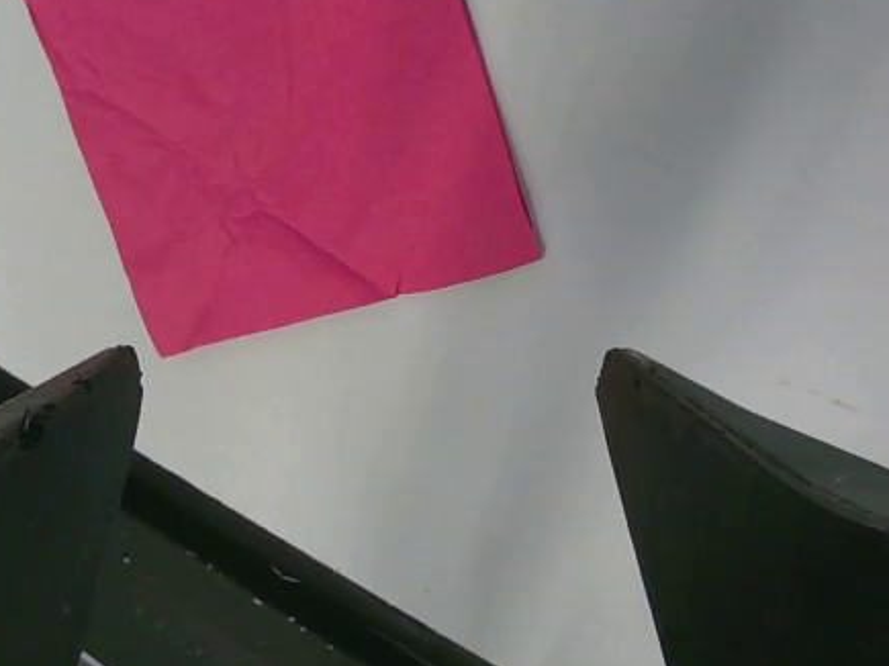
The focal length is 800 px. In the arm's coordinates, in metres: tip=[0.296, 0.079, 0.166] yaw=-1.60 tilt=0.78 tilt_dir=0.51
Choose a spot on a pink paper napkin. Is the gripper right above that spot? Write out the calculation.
Pink paper napkin: pixel (250, 15)
Spot straight below the gripper: (572, 225)
Offset right in the picture: about -0.130 m
Offset up in the picture: about 0.075 m
Picture right, in the arm's axes = (cos(yaw), sin(yaw)) = (cos(-1.60), sin(-1.60)) = (-0.029, -1.000)
Picture up, in the arm's axes = (-sin(yaw), cos(yaw)) = (1.000, -0.029)
Move = offset right * picture right + offset up * picture up = -0.130 * (-0.029, -1.000) + 0.075 * (1.000, -0.029) = (0.079, 0.128) m
New position = tip + move = (0.296, 0.079) + (0.079, 0.128) = (0.375, 0.207) m
Length of the move = sqrt(0.079^2 + 0.128^2) = 0.150 m
Lined up (within 0.02 m)? 0.150 >= 0.02, so no
